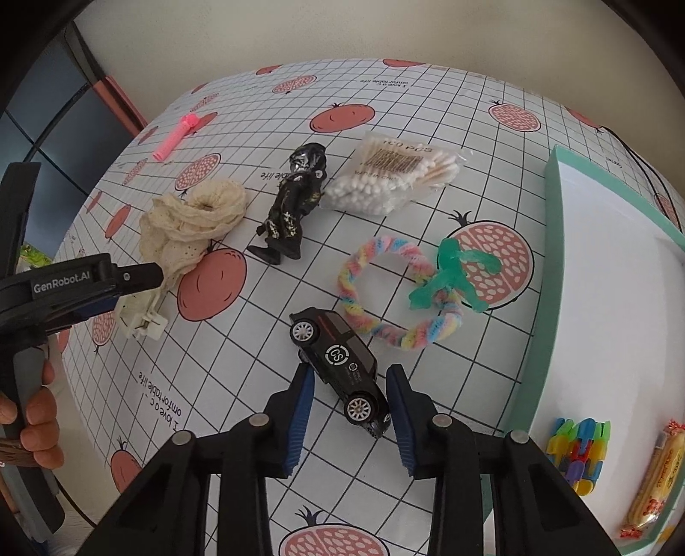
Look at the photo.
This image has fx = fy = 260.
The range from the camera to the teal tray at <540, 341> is 0.11 metres.
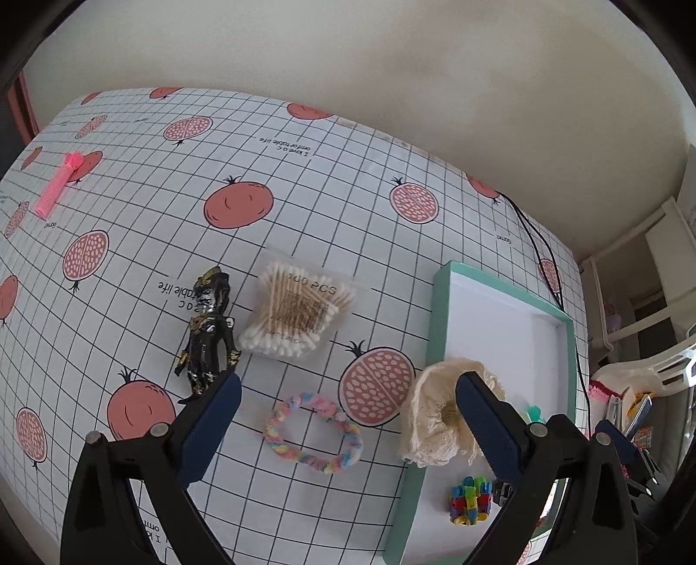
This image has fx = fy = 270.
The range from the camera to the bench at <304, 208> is 0.26 metres.
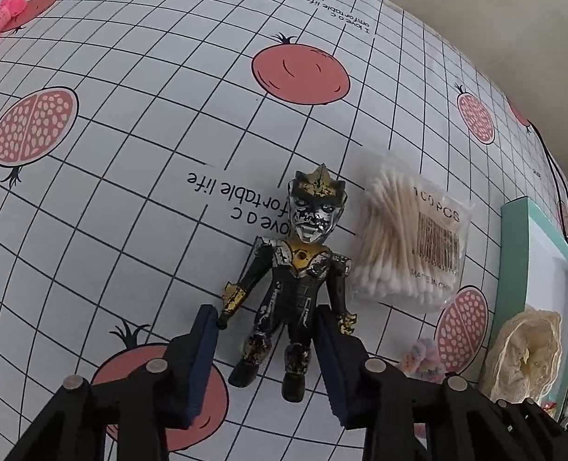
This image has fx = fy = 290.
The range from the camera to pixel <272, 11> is 0.19 metres.
